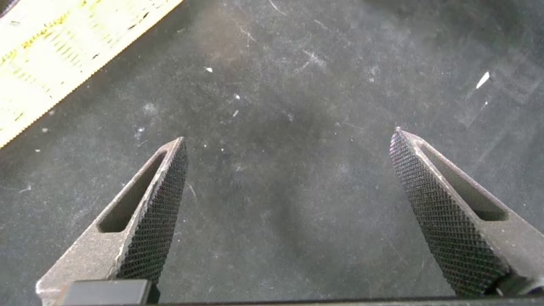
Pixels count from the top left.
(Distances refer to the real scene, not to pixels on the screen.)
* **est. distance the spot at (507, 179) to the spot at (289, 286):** 21.5 centimeters.
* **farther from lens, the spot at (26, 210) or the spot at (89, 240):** The spot at (26, 210).
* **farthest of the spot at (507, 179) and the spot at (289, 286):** The spot at (507, 179).
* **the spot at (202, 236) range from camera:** 21.6 centimeters.
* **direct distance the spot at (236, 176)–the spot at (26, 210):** 16.4 centimeters.
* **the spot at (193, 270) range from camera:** 20.9 centimeters.
